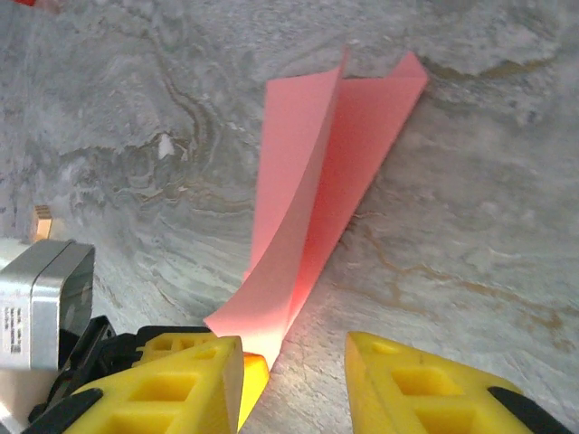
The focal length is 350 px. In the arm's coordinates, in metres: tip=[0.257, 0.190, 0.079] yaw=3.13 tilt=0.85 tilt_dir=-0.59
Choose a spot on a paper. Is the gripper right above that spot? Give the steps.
Paper: pixel (332, 127)
Spot straight below the gripper: (405, 302)
Gap right in the picture ~ -0.031 m
Gap up in the picture ~ 0.074 m
Picture right, in the arm's axes = (cos(yaw), sin(yaw)) = (cos(3.13), sin(3.13)) = (-1.000, 0.012)
Picture up, in the arm's axes = (-sin(yaw), cos(yaw)) = (-0.012, -1.000)
Move = gap right * picture right + gap up * picture up = -0.031 * (-1.000, 0.012) + 0.074 * (-0.012, -1.000) = (0.030, -0.074) m
Goal = tip + move = (0.257, 0.190) + (0.030, -0.074) = (0.287, 0.116) m
Distance to move = sqrt(0.030**2 + (-0.074)**2) = 0.080 m
Lined up (within 0.02 m)? 0.080 >= 0.02, so no
